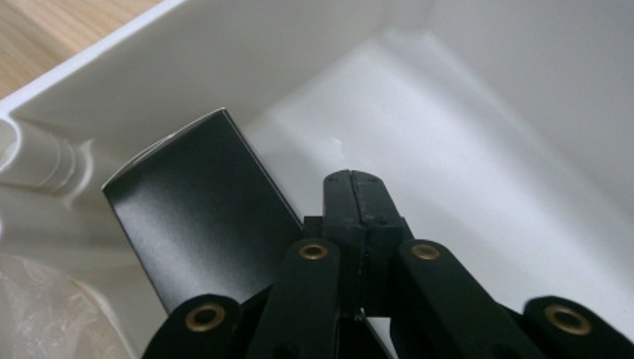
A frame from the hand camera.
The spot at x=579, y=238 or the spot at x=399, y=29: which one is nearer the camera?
spot at x=579, y=238

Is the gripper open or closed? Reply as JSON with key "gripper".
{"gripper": "closed"}

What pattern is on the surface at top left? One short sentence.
It has a light brown wood grain.

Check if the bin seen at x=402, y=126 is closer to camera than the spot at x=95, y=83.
No.

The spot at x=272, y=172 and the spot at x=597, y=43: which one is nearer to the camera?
spot at x=597, y=43

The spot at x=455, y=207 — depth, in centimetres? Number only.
16.1

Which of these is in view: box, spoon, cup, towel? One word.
Box

